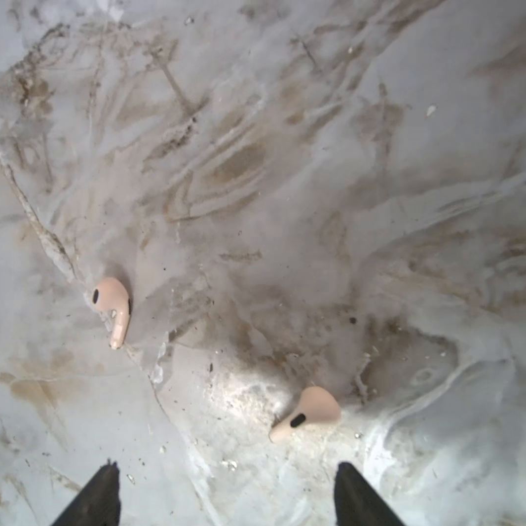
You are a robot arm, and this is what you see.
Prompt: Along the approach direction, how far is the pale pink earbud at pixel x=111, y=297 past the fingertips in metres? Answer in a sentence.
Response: I'd say 0.073 meters.

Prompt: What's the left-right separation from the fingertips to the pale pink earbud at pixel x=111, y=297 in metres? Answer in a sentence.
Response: It's 0.051 meters to the left.

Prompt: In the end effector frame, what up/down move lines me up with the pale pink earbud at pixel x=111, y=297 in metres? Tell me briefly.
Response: Around 0.017 meters up, I think.

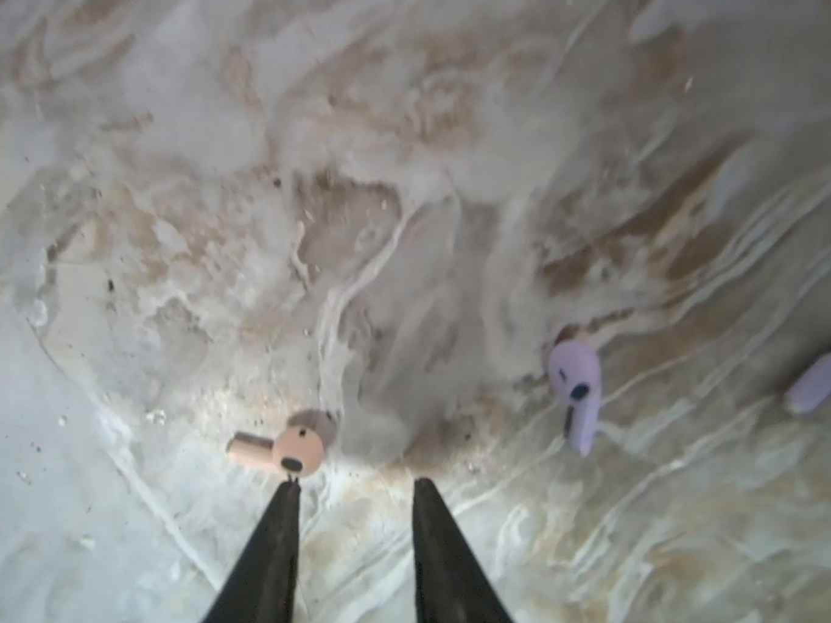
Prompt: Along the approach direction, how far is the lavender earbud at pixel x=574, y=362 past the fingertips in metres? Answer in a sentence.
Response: I'd say 0.027 meters.

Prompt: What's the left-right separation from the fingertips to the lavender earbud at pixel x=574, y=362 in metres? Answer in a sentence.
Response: It's 0.061 meters to the right.

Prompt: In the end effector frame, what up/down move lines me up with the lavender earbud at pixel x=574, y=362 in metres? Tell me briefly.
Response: Around 0.015 meters up, I think.

